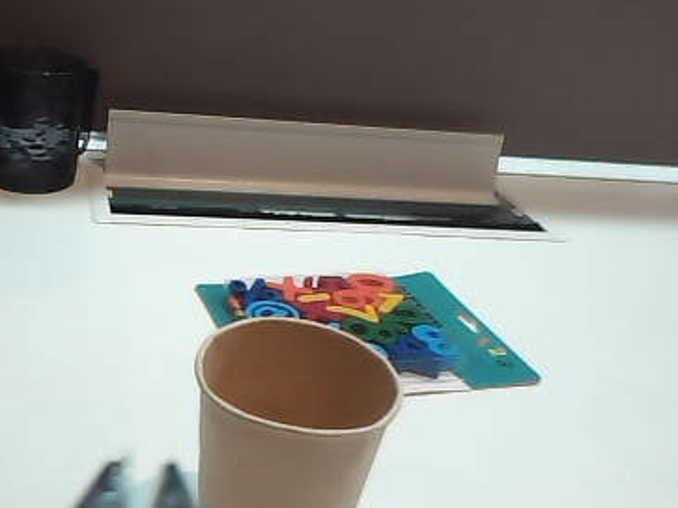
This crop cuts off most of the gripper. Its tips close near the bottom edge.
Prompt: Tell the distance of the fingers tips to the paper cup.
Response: 26.6 cm, roughly.

